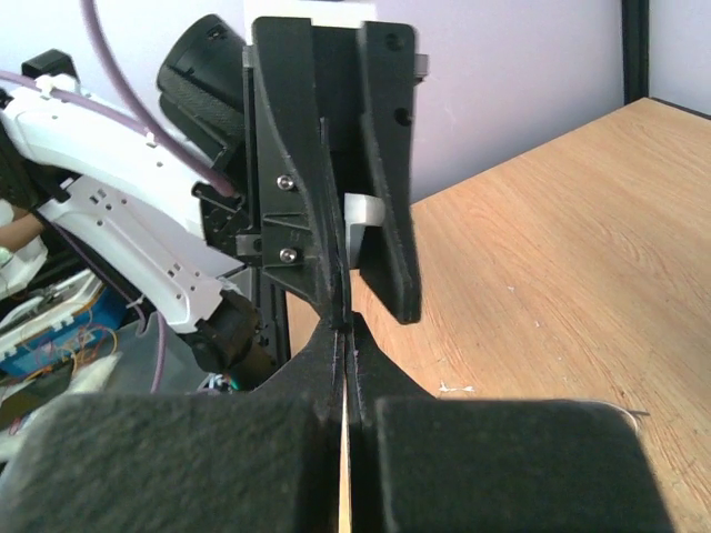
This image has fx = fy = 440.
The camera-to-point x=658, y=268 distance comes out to 0.49m.
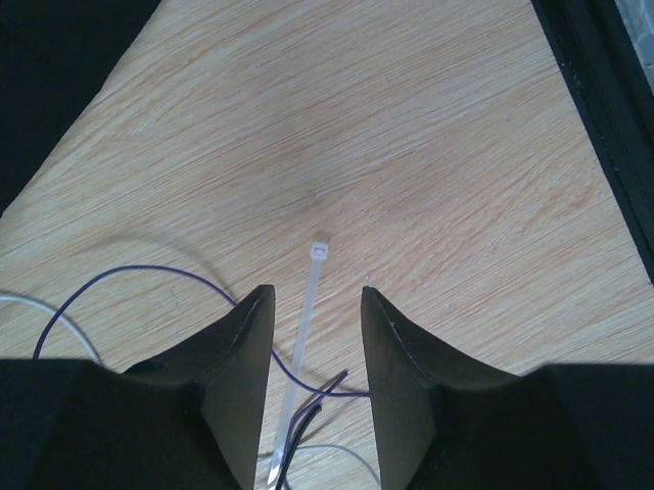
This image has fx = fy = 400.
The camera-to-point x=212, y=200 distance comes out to 0.18m.
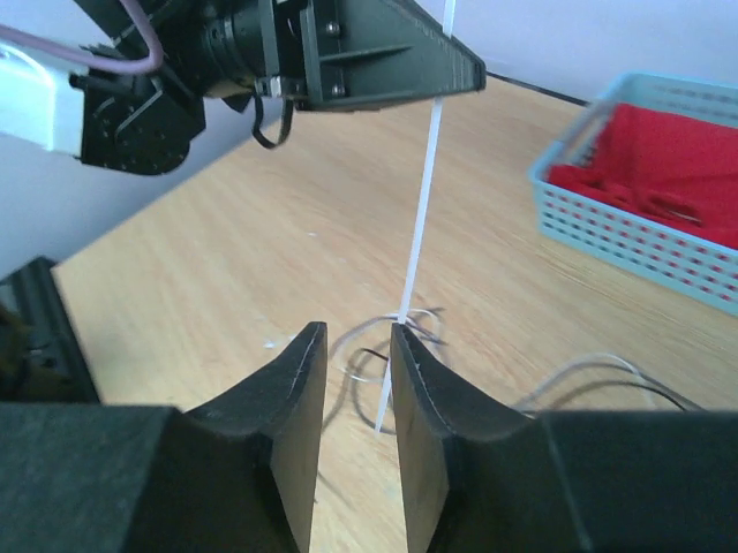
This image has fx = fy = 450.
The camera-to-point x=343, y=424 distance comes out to 0.42m.
